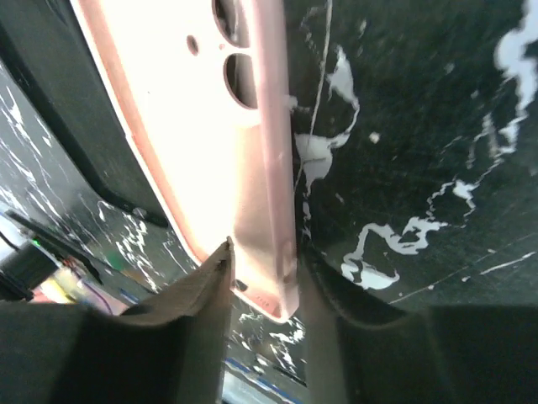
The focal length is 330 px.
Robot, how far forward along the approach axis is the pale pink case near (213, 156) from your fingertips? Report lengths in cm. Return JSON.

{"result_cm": 1.8}

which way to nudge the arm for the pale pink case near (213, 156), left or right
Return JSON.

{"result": "left"}

